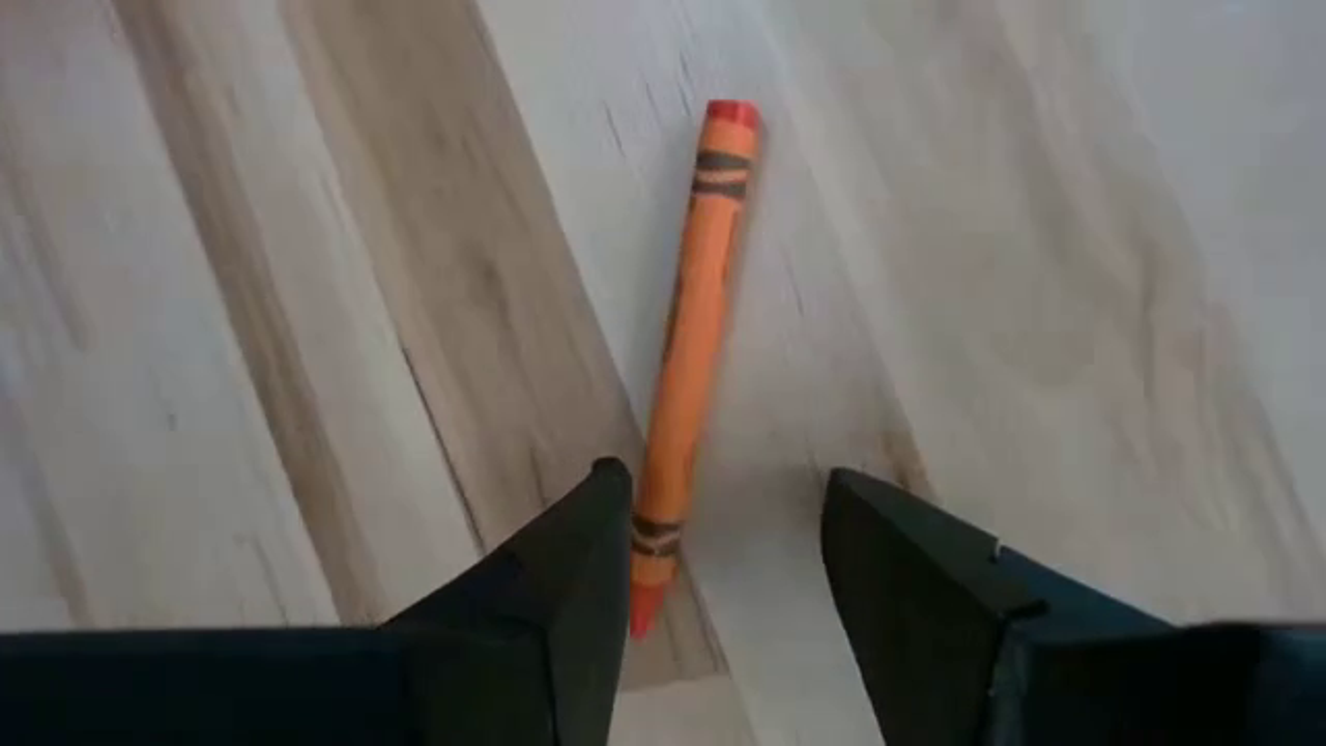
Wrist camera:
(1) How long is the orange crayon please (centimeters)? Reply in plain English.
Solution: Roughly 9.2 centimeters at its longest.
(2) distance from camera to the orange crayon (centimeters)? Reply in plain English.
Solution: It's 10.7 centimeters away.
